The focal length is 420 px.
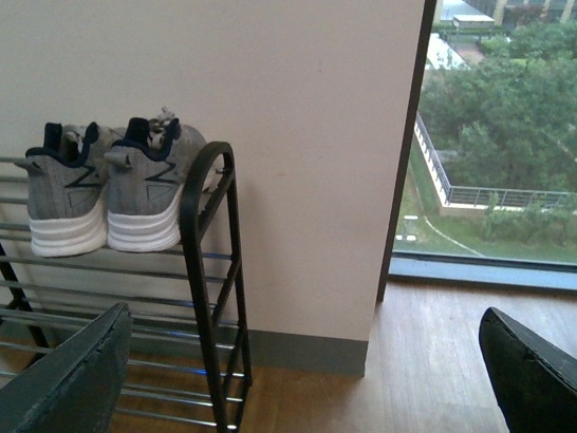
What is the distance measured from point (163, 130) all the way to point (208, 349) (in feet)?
0.874

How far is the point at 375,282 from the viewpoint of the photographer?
2.376 feet

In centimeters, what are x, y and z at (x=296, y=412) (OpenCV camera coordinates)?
(1.6, 39.8, 84.6)

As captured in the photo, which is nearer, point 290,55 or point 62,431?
point 62,431

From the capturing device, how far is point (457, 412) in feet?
2.779

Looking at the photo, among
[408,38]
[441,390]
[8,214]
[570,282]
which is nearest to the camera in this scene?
[408,38]

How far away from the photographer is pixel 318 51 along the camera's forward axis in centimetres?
53.1

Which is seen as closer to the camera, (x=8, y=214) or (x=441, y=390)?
(x=8, y=214)

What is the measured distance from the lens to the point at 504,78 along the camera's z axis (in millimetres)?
917

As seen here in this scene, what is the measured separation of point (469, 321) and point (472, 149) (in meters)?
0.430

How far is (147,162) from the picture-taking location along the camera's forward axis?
0.447 meters

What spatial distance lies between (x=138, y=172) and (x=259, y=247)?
0.959ft

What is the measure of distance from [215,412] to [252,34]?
21.15 inches

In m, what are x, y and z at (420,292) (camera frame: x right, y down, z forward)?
(0.361, 0.208, 1.168)

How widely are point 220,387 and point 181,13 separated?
19.61 inches

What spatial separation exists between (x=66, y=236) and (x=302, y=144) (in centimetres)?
32.8

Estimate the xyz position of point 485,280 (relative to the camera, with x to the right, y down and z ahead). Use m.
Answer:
(0.547, 0.178, 1.183)

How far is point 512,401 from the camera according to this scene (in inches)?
3.45

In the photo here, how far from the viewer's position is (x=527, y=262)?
47.32 inches

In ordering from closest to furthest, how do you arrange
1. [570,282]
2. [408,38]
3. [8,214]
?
1. [408,38]
2. [8,214]
3. [570,282]

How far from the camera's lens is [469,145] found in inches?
40.03

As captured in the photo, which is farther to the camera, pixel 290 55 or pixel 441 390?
pixel 441 390

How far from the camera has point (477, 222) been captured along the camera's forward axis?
1142 mm
